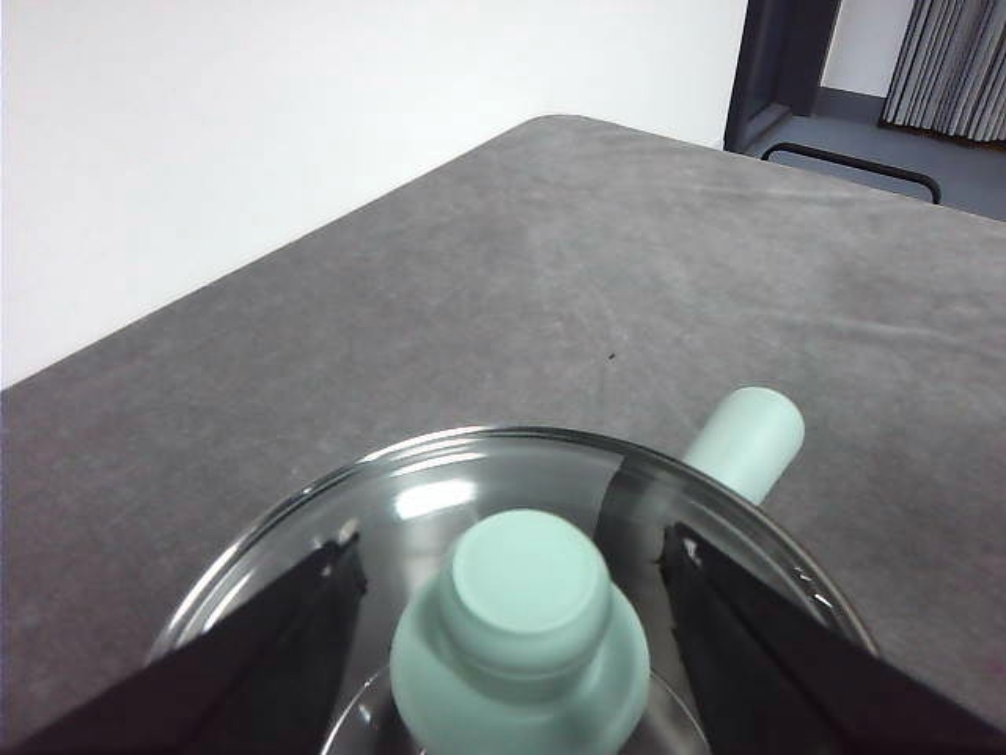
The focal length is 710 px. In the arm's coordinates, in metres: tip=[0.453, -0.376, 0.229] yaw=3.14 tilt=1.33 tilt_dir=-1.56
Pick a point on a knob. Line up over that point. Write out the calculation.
Knob: pixel (521, 639)
Spot straight below the gripper: (521, 559)
Error right in the picture ~ 0.000 m
Error up in the picture ~ -0.014 m
Picture right, in the arm's axes = (cos(yaw), sin(yaw)) = (cos(3.14), sin(3.14)) = (-1.000, 0.002)
Picture up, in the arm's axes = (-sin(yaw), cos(yaw)) = (-0.002, -1.000)
Move = error right * picture right + error up * picture up = 0.000 * (-1.000, 0.002) + (-0.014) * (-0.002, -1.000) = (0.000, 0.014) m
Target = tip + move = (0.453, -0.376) + (0.000, 0.014) = (0.453, -0.362) m
Length of the move = sqrt(0.000**2 + 0.014**2) = 0.014 m
Already lined up (within 0.02 m)? 0.014 < 0.02, so yes
